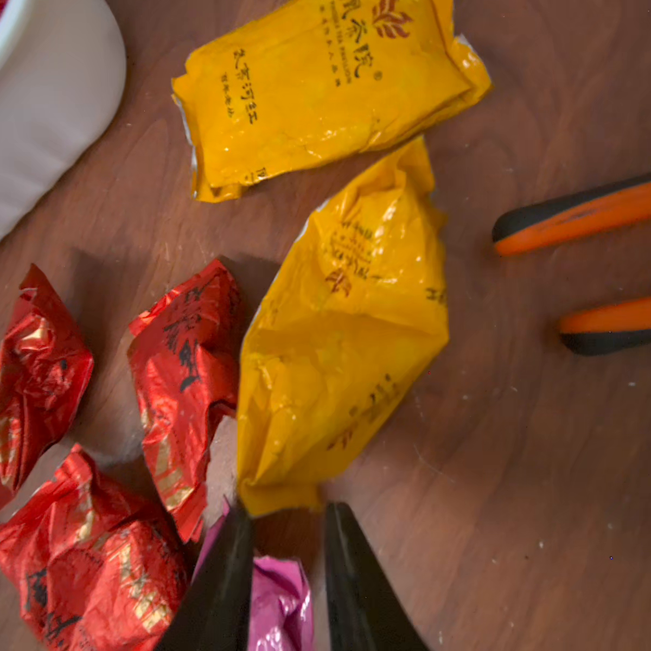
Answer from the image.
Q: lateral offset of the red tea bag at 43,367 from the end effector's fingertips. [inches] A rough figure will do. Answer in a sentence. To be in line with the red tea bag at 43,367, the fingertips should slide 4 inches to the left.
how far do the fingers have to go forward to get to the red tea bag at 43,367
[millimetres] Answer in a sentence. Measured along the approach axis, the fingertips are short of the red tea bag at 43,367 by 67 millimetres.
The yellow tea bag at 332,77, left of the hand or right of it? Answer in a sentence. From the hand's current position, the yellow tea bag at 332,77 is to the right.
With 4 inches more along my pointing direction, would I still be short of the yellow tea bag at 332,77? no
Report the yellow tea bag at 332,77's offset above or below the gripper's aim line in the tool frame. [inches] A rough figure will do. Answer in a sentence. The gripper's vertical error to the yellow tea bag at 332,77, expressed in its own frame, is 4 inches up.
